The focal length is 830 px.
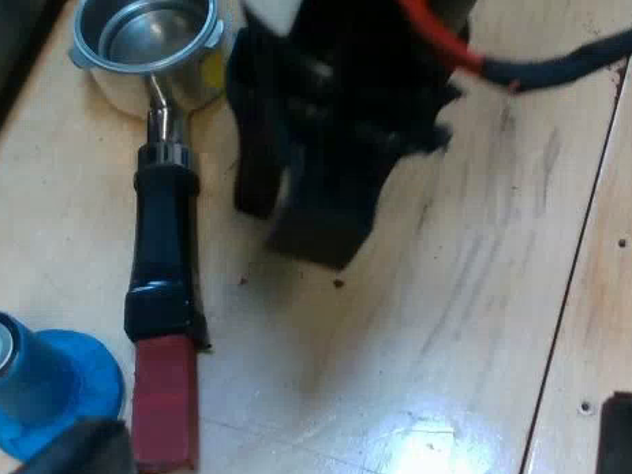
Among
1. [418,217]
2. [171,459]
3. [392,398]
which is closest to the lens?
[171,459]

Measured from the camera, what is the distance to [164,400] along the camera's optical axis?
0.951 feet

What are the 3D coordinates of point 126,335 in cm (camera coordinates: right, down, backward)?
(-6.9, 3.6, -30.3)

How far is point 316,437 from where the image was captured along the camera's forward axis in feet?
1.011

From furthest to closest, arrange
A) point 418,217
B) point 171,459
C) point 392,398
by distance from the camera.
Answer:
point 418,217, point 392,398, point 171,459

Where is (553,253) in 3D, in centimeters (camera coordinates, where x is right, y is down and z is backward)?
(9.6, 0.7, -33.3)

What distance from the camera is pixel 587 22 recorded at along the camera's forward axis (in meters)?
0.378

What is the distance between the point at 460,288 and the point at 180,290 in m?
0.110

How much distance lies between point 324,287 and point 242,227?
4.4 cm

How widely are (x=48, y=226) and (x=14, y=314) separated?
4.0 centimetres

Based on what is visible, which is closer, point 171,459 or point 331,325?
point 171,459

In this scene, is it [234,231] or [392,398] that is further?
[234,231]

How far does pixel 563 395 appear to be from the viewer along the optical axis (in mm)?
309

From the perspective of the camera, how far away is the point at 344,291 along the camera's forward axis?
1.088 ft

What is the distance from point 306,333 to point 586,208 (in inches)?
5.00

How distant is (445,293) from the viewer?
329 millimetres

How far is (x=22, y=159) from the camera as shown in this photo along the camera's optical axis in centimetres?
36.4

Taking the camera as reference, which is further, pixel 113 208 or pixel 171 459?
pixel 113 208

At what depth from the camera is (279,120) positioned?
0.665 ft

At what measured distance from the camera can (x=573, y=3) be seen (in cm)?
38.3

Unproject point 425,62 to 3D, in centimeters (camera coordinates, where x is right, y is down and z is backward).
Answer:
(2.6, -4.1, -19.5)

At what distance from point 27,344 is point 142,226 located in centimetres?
7.5
